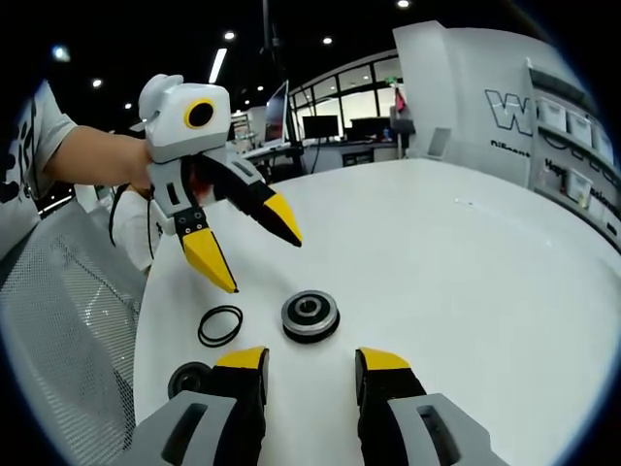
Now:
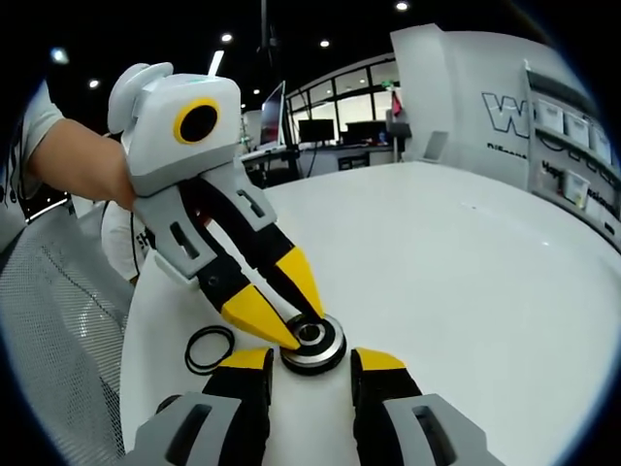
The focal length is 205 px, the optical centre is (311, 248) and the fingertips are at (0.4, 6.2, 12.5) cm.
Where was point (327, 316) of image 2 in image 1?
[324, 294]
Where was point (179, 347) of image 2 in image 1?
[193, 324]
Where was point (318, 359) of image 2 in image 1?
[314, 328]
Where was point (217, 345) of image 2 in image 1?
[228, 321]
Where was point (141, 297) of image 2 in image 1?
[155, 277]
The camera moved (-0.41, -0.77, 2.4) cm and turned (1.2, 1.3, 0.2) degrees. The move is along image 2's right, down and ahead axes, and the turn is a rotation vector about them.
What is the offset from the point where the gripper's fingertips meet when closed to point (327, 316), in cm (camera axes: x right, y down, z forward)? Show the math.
In image 1: (324, 294)
Lens distortion: too large to triangulate
Estimated depth ≈ 13.1 cm
Right of the camera ≈ 1.0 cm
Down from the camera ≈ 4.6 cm
Offset = (right, down, depth) - fingertips = (1.0, 4.6, 13.1) - (0.4, 6.2, 12.5) = (0.6, -1.6, 0.6) cm
Is that point where the fingertips would close? maybe
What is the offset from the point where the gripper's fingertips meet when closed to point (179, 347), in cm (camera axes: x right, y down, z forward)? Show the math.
In image 1: (193, 324)
Lens distortion: too large to triangulate
Estimated depth ≈ 13.2 cm
Right of the camera ≈ -11.1 cm
Down from the camera ≈ 8.3 cm
Offset = (right, down, depth) - fingertips = (-11.1, 8.3, 13.2) - (0.4, 6.2, 12.5) = (-11.5, 2.1, 0.7) cm
Is that point where the fingertips would close? no
